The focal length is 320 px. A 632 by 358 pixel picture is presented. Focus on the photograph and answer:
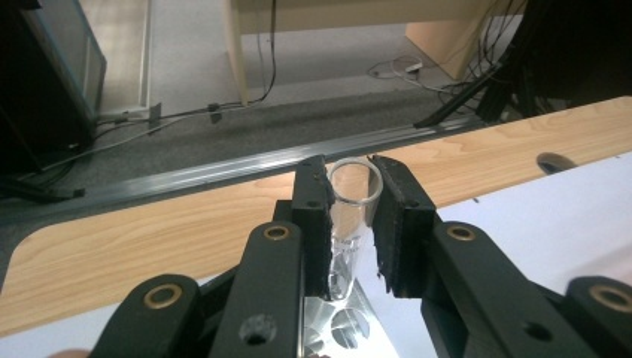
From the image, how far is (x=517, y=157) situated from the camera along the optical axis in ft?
1.255

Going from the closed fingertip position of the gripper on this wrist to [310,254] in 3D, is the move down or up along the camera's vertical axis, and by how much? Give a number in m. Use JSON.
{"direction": "down", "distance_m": 0.017}

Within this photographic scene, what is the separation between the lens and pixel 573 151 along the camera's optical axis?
39.4cm

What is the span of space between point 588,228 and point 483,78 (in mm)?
1252

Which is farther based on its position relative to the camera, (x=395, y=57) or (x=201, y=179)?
(x=395, y=57)

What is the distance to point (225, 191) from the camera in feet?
1.059

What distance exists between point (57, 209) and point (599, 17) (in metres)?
1.882

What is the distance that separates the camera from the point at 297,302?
0.180 feet

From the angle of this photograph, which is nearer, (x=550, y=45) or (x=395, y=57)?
(x=550, y=45)

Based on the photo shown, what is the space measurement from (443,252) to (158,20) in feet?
8.440

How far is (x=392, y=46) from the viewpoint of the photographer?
201.1cm

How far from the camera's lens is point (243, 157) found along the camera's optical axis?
129.1cm

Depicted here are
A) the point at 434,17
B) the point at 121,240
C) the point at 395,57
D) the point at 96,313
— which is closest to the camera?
the point at 96,313

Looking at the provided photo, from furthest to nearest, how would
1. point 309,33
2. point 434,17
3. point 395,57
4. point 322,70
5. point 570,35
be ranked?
1. point 309,33
2. point 395,57
3. point 322,70
4. point 434,17
5. point 570,35

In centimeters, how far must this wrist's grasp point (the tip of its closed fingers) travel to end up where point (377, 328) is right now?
8.3

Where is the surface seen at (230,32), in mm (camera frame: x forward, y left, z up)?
(1374, 364, 626)

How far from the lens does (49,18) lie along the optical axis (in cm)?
104.7

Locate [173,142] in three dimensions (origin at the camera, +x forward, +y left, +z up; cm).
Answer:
(133.0, 58.5, 15.0)

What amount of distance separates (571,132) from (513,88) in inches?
42.85

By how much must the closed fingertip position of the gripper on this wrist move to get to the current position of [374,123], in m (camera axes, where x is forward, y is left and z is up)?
(1.369, -0.261, 0.257)

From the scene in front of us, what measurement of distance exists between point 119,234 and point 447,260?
298mm

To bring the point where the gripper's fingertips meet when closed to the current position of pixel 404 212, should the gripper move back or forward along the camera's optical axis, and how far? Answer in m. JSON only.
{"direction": "back", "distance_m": 0.033}

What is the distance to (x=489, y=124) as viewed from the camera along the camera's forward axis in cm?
147.8

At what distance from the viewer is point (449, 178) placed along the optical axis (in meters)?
0.352

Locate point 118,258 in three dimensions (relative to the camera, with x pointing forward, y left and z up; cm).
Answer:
(26.9, 16.5, -6.7)

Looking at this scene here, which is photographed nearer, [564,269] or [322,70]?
[564,269]

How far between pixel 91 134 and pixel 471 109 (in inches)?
65.55
